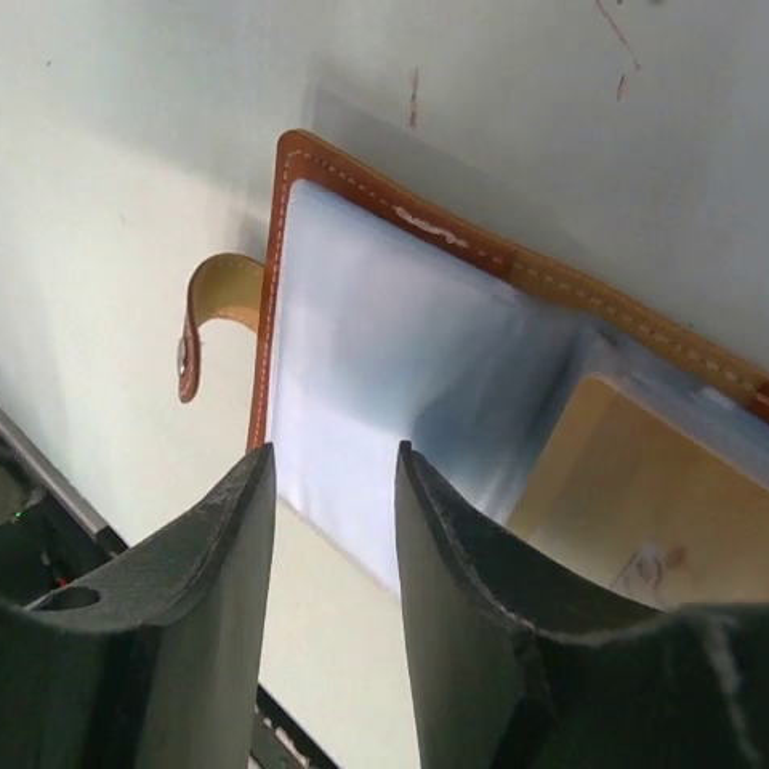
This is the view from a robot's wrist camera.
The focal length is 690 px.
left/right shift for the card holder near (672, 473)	right: 0.053 m
